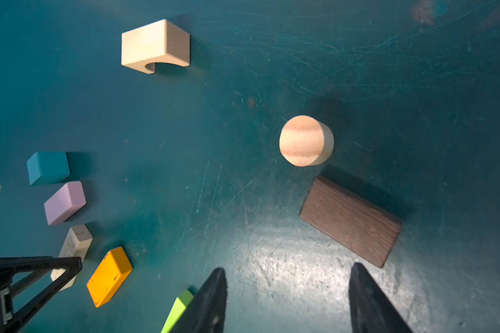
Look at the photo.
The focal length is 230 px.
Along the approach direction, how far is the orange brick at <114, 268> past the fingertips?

0.105 m forward.

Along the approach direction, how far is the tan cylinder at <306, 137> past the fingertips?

0.072 m forward.

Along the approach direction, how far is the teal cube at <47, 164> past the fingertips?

0.190 m forward.

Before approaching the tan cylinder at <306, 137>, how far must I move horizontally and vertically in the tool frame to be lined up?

Shift 0.017 m right and 0.026 m up.

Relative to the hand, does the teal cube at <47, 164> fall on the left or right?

Left, I think.

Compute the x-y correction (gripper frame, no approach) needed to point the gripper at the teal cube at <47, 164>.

You'd move 0.289 m left and 0.063 m down.

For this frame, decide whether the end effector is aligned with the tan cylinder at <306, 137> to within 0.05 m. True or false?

true

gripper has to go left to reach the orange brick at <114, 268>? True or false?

true

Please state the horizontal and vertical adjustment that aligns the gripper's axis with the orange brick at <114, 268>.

It's 0.174 m left and 0.131 m down.

